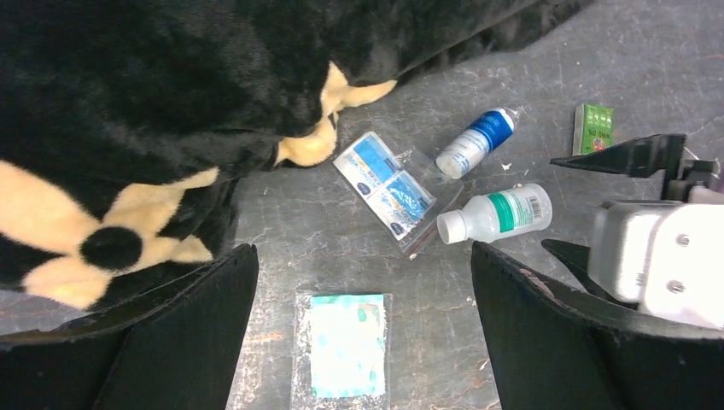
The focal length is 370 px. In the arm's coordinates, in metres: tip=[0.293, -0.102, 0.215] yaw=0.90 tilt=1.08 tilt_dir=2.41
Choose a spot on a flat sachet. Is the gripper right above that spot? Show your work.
Flat sachet: pixel (346, 346)
Spot straight below the gripper: (338, 267)
Error right in the picture ≈ 0.008 m
Error up in the picture ≈ -0.071 m
Picture right, in the arm's axes = (cos(yaw), sin(yaw)) = (cos(0.90), sin(0.90)) = (0.622, 0.783)
Picture up, in the arm's axes = (-sin(yaw), cos(yaw)) = (-0.783, 0.622)
Move = error right × picture right + error up × picture up = 0.008 × (0.622, 0.783) + (-0.071) × (-0.783, 0.622) = (0.061, -0.038) m
Goal = tip + move = (0.293, -0.102) + (0.061, -0.038) = (0.354, -0.140) m
Distance to move = √(0.061² + (-0.038)²) = 0.072 m
Lined up (within 0.02 m)? 0.072 ≥ 0.02, so no
